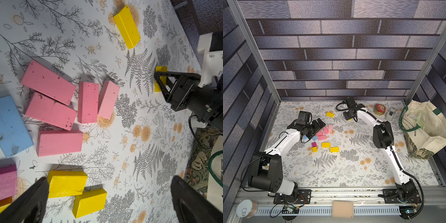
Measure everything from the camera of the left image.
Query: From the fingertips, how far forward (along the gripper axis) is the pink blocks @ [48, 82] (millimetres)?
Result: Still 91 millimetres.
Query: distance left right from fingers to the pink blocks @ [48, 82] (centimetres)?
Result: Roughly 7.3 centimetres to the left.
